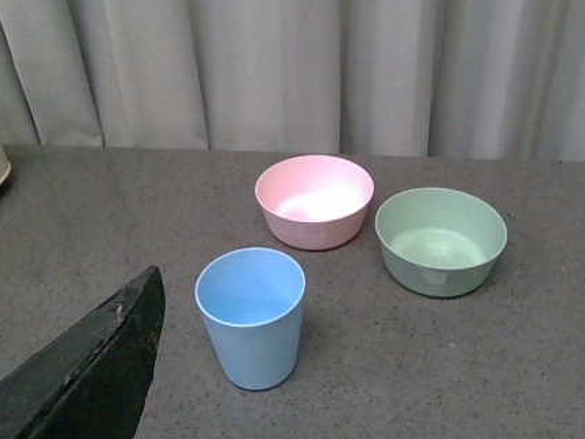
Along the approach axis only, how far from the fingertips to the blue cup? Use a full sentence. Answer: The axial distance from the jaws to the blue cup is 0.242 metres.
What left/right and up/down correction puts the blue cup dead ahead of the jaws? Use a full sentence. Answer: To point right at the blue cup, I need to shift 0.072 metres left and 0.232 metres down.
